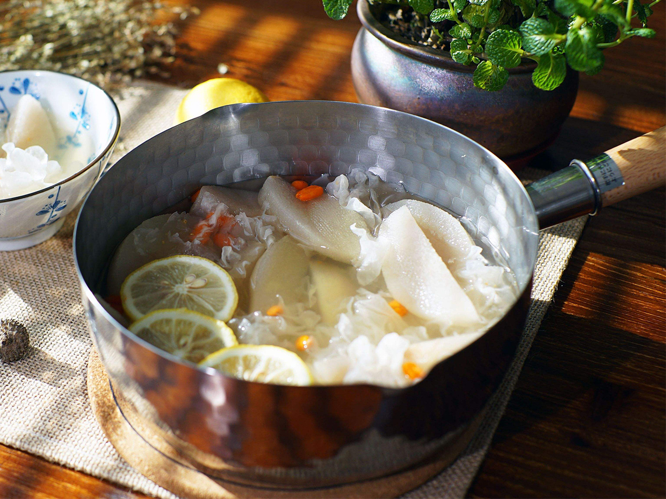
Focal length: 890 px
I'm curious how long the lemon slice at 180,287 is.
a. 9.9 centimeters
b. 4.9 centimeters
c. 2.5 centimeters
b
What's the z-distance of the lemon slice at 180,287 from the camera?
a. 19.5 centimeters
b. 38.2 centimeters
b
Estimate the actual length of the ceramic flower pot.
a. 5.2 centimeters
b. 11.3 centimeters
b
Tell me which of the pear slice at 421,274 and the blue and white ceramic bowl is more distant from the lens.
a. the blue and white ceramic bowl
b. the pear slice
a
